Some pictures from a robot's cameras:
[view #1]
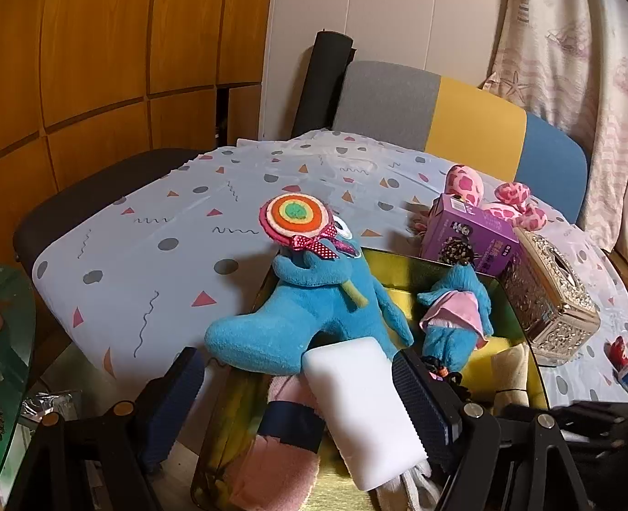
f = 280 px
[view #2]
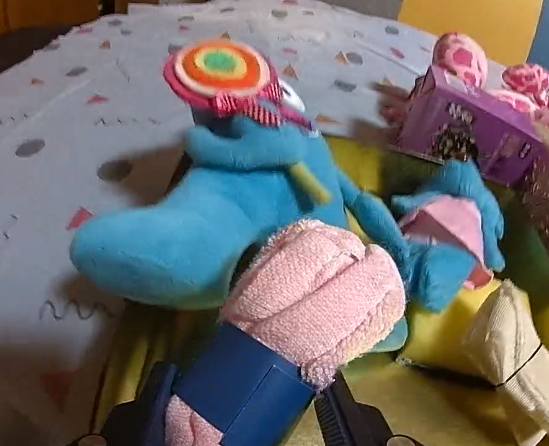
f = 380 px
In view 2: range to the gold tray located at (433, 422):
0.190 meters
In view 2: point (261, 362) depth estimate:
0.099 meters
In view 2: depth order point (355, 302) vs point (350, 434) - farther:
point (355, 302)
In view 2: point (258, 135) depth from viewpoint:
0.176 meters
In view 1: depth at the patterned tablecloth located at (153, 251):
0.349 meters
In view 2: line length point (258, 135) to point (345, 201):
0.081 meters
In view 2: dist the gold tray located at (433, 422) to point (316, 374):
0.143 meters
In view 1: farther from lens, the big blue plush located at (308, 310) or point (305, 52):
point (305, 52)
